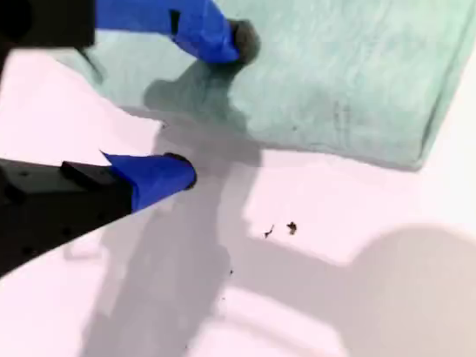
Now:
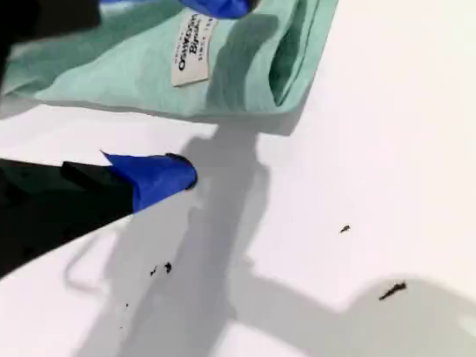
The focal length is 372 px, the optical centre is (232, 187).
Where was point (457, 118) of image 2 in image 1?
out of view
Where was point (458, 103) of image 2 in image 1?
out of view
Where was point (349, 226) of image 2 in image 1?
out of view
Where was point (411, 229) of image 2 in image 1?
out of view
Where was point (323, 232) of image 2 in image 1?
out of view
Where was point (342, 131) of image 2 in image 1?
out of view
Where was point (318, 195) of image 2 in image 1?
out of view
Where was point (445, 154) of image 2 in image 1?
out of view
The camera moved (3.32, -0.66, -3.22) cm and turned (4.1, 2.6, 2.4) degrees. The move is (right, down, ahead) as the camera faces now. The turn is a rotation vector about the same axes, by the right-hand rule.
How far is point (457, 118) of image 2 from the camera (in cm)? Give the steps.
Match in image 1: out of view, so can't triangulate
Estimated depth ~ 10.6 cm
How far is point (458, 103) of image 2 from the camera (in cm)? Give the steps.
Match in image 1: out of view, so can't triangulate
Estimated depth ~ 10.7 cm
